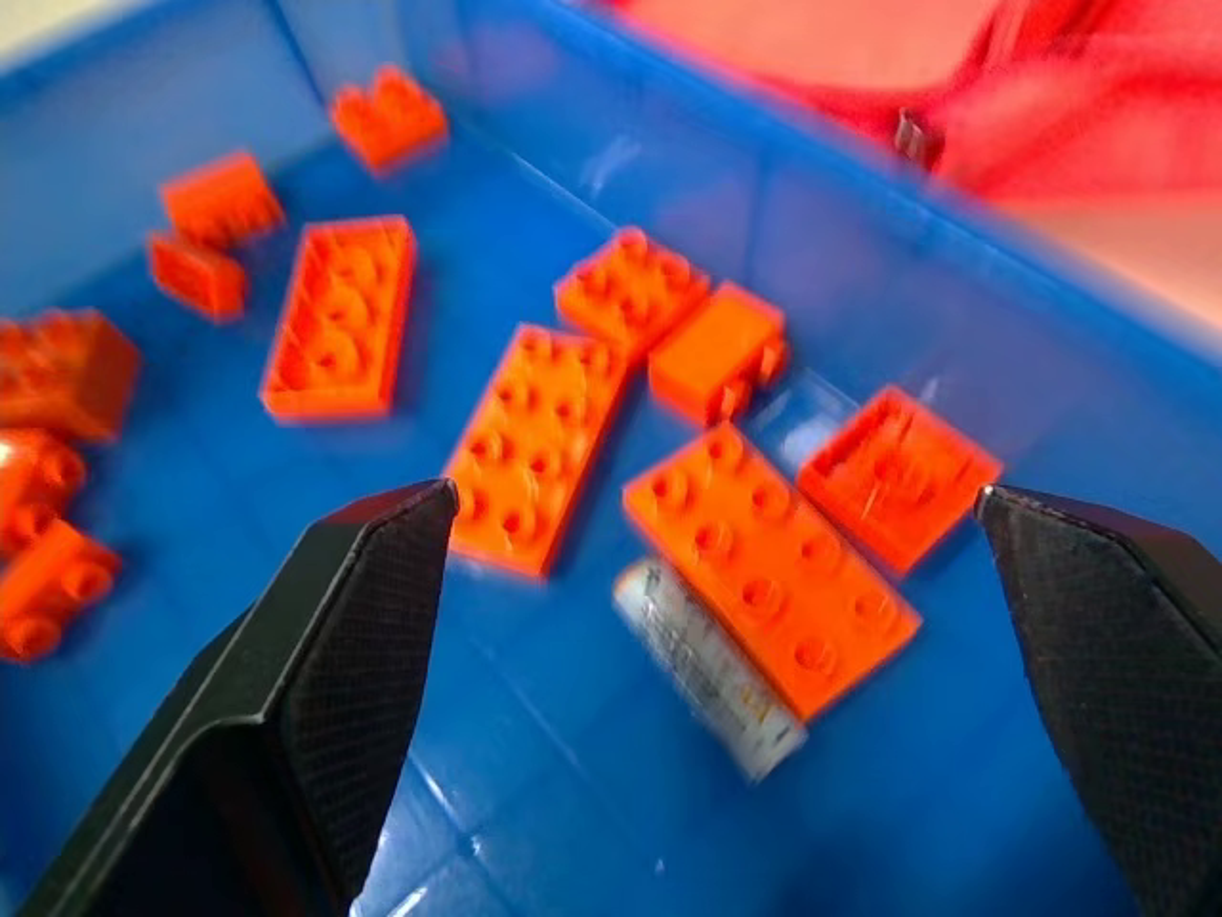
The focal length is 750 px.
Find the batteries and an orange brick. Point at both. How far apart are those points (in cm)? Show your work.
Batteries: pixel (705, 661), depth ≈ 15.2 cm
Orange brick: pixel (768, 566), depth ≈ 15.6 cm
Difference in the image plane ≈ 2.3 cm
Depth difference = 15.6 - 15.2 = 0.4 cm
Total distance = sqrt(difference in the image plane^2 + depth difference^2) = sqrt(2.3^2 + 0.4^2) = 2.3 cm
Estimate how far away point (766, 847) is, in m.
0.138
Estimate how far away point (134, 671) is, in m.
0.168
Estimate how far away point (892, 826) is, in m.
0.137
